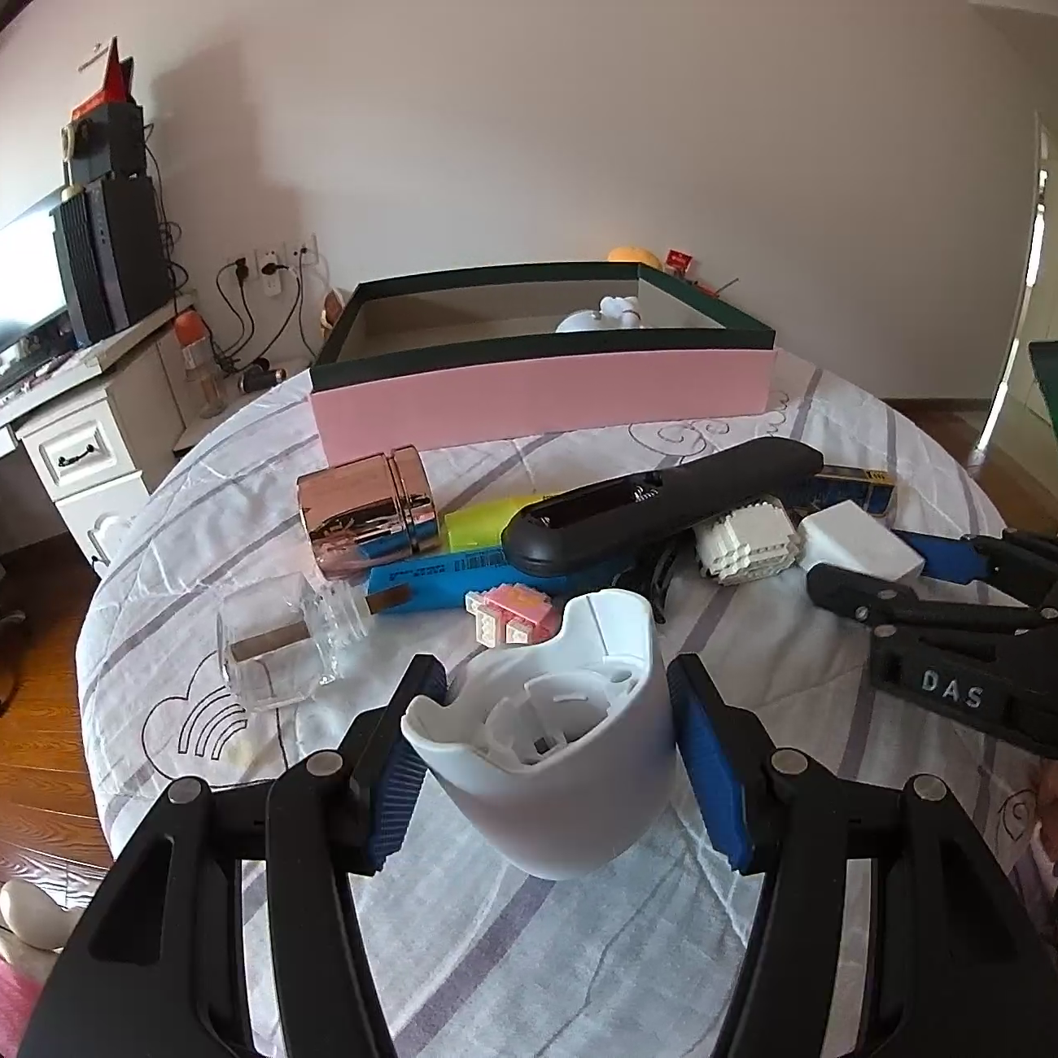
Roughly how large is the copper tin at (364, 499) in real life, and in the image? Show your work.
Physical size ≈ 4.2 cm
Edges: (352, 460), (384, 562)
Size in the image = √((384 − 352)² + (562 − 460)²) = 107 px
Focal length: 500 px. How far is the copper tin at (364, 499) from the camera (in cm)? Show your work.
Distance = focal length × physical size / size in the image = 500 × 4.2 / 107 = 19.6 cm
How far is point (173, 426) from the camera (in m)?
0.893
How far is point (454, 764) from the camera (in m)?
0.081
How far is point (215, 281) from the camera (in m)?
0.984
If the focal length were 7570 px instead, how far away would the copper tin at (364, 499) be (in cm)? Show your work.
Distance = focal length × physical size / size in the image = 7570 × 4.2 / 107 = 297.1 cm
